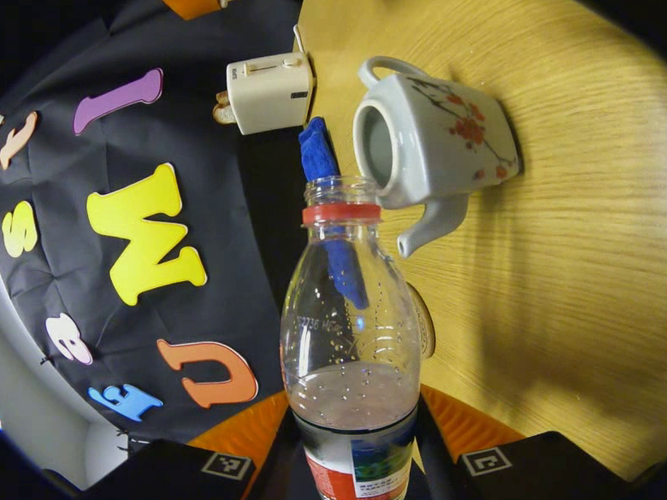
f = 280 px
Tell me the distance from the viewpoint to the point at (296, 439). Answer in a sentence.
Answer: That's 9.2 cm.
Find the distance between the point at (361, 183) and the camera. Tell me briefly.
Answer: 9.7 cm, roughly.
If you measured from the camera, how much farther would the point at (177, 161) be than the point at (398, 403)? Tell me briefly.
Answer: Close to 43.8 cm.
